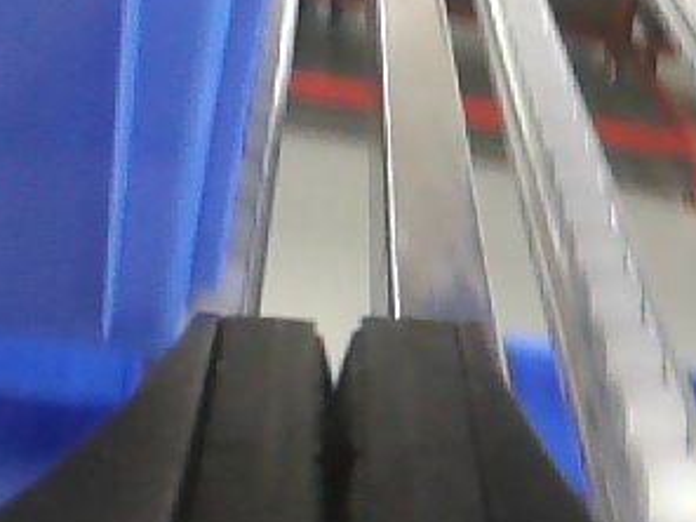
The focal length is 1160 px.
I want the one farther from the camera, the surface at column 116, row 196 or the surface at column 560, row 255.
the surface at column 560, row 255
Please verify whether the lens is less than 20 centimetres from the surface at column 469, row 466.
yes
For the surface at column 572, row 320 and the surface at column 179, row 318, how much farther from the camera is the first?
10.9 centimetres
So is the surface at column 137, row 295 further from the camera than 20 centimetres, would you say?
yes
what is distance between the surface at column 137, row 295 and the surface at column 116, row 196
4.0 centimetres
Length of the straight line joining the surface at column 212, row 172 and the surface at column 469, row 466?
29.0 centimetres
